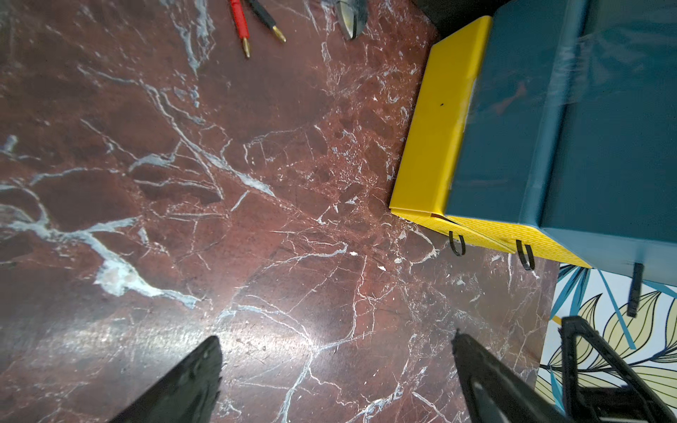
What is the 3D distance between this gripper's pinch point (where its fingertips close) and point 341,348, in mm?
205

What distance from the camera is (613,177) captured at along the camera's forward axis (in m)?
0.135

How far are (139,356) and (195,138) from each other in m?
0.160

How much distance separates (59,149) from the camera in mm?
148

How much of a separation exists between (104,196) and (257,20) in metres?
0.173

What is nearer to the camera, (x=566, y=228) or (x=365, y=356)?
(x=566, y=228)

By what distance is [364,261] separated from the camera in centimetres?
28.3

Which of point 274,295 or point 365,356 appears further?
point 365,356

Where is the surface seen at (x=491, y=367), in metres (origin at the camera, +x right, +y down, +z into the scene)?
(0.047, 0.045, 0.073)

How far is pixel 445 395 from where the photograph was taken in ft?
1.309

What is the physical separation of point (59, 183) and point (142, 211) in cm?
4.4

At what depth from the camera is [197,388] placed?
0.080 m

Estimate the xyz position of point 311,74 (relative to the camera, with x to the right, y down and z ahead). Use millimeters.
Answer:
(-25, -123, 229)

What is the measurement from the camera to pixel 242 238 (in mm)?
209

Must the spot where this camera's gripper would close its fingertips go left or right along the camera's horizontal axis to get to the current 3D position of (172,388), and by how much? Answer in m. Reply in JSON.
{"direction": "left", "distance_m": 0.048}

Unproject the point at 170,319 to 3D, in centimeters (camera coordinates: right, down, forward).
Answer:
(-13.1, 8.0, 18.6)

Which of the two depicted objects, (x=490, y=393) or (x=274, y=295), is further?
(x=274, y=295)

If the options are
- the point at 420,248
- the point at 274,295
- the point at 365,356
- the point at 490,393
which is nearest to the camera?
the point at 490,393

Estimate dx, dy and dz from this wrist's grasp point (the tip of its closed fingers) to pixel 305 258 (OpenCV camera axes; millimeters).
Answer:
(-32, -4, 147)

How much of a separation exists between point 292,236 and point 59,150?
0.545ft

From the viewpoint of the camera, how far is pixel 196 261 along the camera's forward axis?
0.628ft

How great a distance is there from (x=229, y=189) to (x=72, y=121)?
9.9 centimetres

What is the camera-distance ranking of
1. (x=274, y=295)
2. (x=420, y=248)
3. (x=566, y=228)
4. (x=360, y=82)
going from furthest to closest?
(x=420, y=248)
(x=360, y=82)
(x=274, y=295)
(x=566, y=228)

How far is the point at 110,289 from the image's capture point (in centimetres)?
16.5

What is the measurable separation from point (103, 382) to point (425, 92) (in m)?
0.382

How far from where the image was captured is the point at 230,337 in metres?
0.210

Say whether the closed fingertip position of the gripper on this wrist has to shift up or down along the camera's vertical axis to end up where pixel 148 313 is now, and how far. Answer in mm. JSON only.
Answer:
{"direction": "down", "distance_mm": 22}
